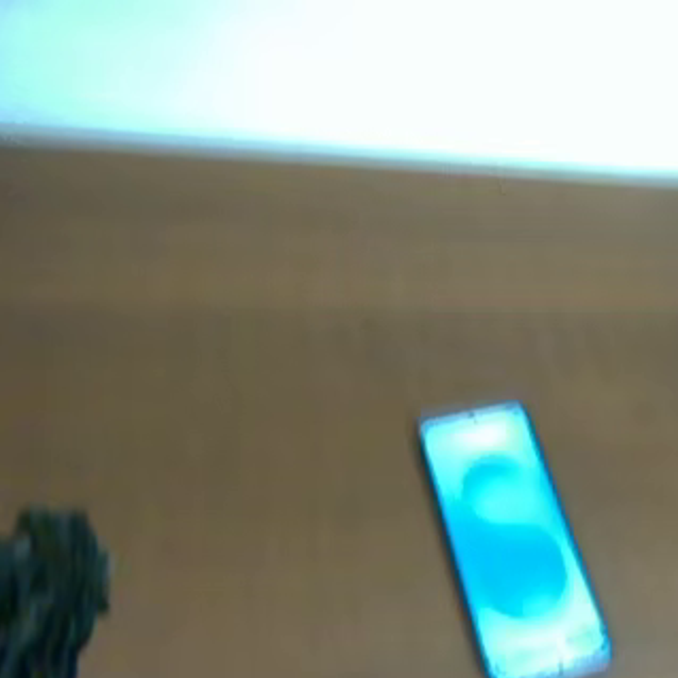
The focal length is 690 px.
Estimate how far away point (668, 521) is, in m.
0.44
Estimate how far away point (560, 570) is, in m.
0.41
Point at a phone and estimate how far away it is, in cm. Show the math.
Pixel: (538, 628)
Opposite edges: (455, 563), (566, 526)
Apparent size = √((566 − 455)² + (563 − 526)²) = 117 px
Real size ≈ 7.2 cm
Depth = focal length × real size ÷ apparent size = 690 × 7.2 ÷ 117 = 42.5 cm
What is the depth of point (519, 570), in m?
0.40
